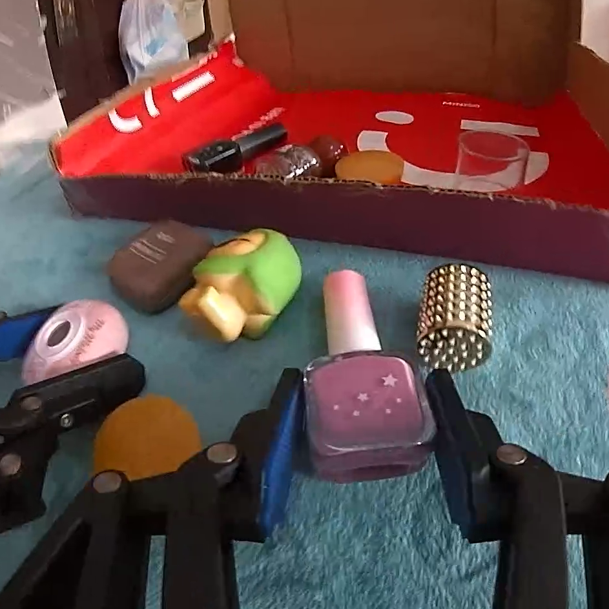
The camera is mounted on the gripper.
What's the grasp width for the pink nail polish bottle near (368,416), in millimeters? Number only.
32
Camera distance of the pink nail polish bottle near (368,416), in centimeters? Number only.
10.2
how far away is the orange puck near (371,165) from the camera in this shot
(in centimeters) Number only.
20.7
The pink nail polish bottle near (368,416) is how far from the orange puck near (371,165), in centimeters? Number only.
14.4
